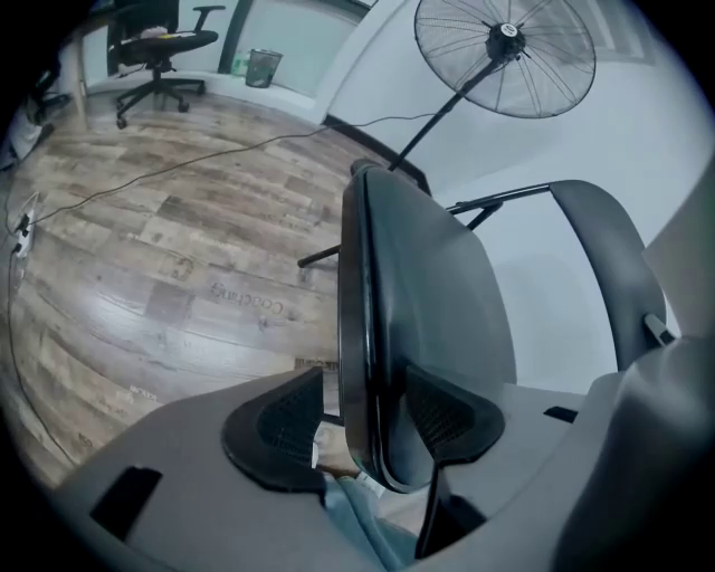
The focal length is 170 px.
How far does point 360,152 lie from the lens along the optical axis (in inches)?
40.27

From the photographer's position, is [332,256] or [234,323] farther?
[332,256]

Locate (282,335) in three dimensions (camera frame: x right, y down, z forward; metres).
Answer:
(-0.225, 0.141, 0.436)

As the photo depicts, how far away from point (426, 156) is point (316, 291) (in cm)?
135.9

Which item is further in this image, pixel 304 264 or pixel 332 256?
pixel 332 256

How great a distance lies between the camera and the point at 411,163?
1184mm

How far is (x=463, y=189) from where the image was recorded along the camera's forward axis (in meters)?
0.891

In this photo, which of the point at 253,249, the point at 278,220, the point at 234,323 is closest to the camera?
the point at 234,323

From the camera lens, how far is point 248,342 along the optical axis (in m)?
0.384

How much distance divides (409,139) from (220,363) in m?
1.613

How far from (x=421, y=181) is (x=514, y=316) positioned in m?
1.261

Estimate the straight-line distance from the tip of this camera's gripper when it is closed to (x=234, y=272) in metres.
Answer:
0.496

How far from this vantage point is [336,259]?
618 millimetres

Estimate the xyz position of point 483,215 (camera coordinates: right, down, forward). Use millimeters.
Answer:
(291, -170, 340)

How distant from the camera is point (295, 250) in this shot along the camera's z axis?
54.3 cm

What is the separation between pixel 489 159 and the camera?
0.735 metres

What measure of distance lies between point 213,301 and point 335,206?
1.960ft

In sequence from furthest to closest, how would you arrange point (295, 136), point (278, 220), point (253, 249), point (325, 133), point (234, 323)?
point (325, 133) > point (295, 136) > point (278, 220) > point (253, 249) > point (234, 323)

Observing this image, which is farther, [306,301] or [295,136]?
[295,136]

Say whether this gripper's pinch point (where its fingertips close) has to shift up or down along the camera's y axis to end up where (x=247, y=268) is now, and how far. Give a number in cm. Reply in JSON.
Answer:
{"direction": "up", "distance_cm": 10.3}

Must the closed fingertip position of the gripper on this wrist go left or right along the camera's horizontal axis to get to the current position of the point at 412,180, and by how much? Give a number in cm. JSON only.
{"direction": "right", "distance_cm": 42.3}

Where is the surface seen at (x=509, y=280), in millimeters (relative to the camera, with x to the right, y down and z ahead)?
(647, -20, 604)

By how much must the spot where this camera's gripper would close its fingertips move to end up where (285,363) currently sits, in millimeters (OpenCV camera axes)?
(-218, 161, 304)

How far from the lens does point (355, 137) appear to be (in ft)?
3.367

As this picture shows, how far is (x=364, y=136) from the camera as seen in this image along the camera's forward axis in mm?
1019

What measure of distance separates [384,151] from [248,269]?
4.294 ft

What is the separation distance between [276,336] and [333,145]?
3.735 feet
